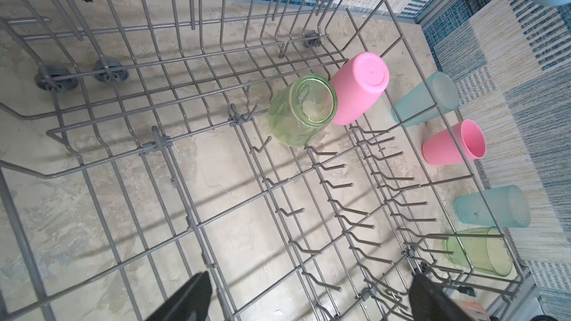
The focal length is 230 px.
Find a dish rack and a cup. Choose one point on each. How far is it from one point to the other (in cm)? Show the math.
Dish rack: at (292, 48), depth ≈ 44.9 cm
Cup: at (359, 83), depth ≈ 30.1 cm
Gap in the image plane ≈ 14.9 cm
Depth gap = 44.9 − 30.1 = 14.8 cm
Distance = √(gap in the image plane² + depth gap²) = √(14.9² + 14.8²) = 21.0 cm
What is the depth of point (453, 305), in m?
0.075
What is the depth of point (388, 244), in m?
0.426
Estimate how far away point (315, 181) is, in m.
0.391
